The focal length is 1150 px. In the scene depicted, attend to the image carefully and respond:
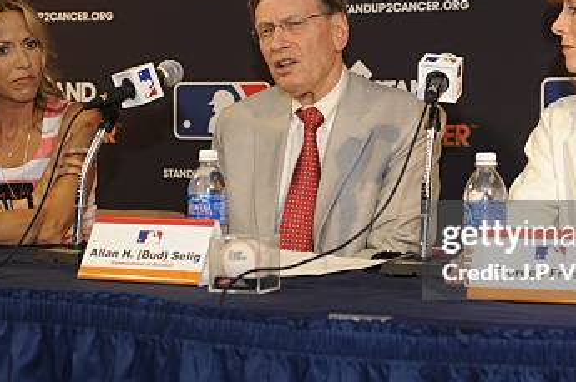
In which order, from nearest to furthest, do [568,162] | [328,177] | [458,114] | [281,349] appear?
[281,349] < [568,162] < [328,177] < [458,114]

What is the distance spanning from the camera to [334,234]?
2613 millimetres

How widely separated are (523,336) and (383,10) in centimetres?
198

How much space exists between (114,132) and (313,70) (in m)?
1.06

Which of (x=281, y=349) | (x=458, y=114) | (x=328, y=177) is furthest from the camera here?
(x=458, y=114)

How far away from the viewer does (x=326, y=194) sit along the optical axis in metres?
2.63

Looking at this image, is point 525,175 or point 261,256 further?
point 525,175

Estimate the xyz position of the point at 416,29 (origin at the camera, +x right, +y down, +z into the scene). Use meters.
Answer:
(0.36, -0.45, 3.18)

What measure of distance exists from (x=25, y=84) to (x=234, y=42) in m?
0.76

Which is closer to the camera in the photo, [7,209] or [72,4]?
[7,209]

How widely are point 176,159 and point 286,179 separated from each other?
34.0 inches

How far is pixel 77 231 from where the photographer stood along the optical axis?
2.14 meters

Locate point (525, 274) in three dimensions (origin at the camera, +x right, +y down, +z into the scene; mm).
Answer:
(319, 112, 1540)

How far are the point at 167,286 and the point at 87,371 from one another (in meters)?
0.19

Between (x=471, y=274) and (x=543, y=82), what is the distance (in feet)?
5.24

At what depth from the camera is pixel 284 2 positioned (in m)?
2.80

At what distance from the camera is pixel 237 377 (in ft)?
4.97

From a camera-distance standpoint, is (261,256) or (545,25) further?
(545,25)

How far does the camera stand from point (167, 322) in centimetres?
157

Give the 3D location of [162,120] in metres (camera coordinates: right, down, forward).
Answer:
(-0.39, -0.22, 3.56)

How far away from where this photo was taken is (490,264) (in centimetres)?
154

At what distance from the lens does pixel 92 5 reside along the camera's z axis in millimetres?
3600

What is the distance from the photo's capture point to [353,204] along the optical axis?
261cm
